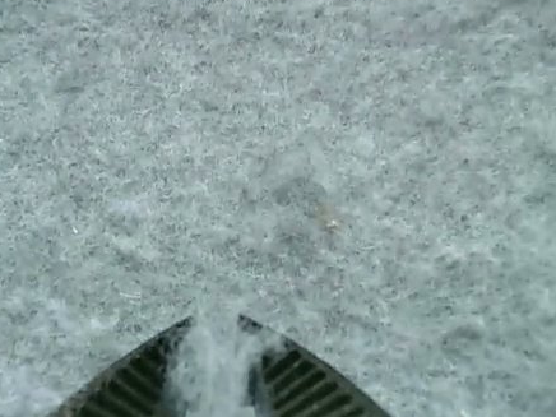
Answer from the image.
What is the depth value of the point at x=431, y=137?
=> Approximately 16.8 cm
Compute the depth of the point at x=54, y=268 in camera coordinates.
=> Approximately 15.7 cm
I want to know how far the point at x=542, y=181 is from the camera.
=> Approximately 16.3 cm
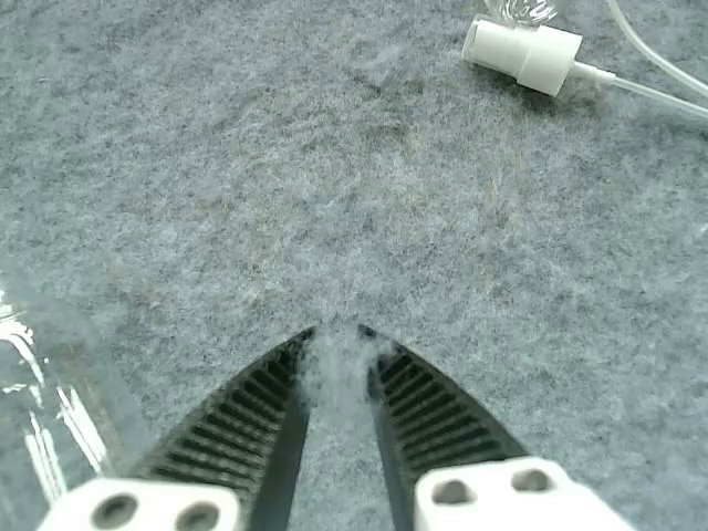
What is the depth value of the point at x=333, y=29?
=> Approximately 21.5 cm
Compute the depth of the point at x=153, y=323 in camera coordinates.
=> Approximately 17.3 cm
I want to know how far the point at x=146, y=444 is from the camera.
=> Approximately 16.0 cm
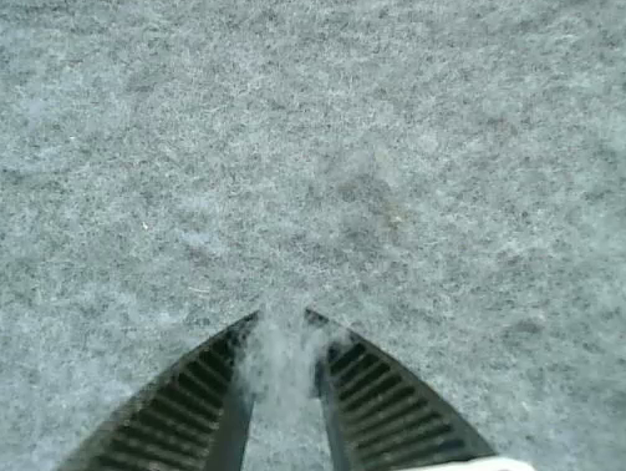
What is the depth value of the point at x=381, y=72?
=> Approximately 17.2 cm
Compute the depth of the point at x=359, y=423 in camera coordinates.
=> Approximately 9.9 cm
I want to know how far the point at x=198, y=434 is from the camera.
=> Approximately 9.5 cm
